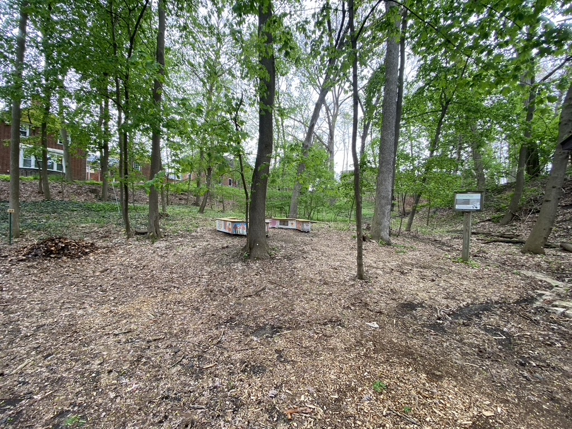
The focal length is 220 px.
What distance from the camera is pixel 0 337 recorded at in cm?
211

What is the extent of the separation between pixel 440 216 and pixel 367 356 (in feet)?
46.7

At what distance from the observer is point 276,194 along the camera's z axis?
40.5ft

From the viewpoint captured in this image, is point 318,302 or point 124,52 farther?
point 124,52

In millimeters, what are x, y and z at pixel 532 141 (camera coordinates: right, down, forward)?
(8233, -2458, 7527)

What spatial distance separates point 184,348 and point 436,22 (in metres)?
4.22

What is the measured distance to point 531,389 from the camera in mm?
1641

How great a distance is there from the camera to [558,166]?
483 cm

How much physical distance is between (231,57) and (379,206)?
662 centimetres

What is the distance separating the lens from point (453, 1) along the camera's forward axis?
7.77ft

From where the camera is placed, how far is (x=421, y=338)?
2.22m

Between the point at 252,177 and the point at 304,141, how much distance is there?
516 cm

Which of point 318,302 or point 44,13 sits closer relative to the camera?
point 318,302

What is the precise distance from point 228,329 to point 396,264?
3670 millimetres

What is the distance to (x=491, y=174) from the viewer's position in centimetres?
1094

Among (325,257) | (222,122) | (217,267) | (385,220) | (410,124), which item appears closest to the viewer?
(222,122)

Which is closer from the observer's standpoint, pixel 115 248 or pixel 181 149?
pixel 181 149

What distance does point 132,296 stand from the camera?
3008mm

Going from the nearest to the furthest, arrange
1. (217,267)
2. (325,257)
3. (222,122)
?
(222,122) → (217,267) → (325,257)

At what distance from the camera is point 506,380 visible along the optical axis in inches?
67.9

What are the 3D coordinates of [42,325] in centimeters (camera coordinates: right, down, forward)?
(-253, 115, 233)

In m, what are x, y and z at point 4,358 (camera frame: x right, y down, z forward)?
(-2.32, 1.19, 1.85)

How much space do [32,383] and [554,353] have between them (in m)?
4.30
